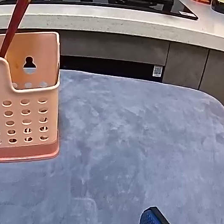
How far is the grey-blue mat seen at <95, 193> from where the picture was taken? 297 mm
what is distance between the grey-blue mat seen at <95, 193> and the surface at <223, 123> 280 mm
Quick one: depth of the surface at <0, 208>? 257 mm
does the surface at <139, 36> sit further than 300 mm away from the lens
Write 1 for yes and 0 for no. 1
